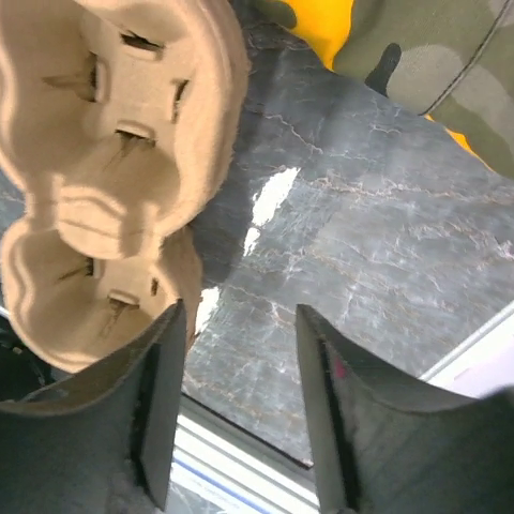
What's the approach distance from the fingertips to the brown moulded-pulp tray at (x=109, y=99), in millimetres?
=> Around 110 millimetres
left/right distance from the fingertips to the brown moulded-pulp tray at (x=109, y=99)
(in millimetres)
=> Left: 64 millimetres
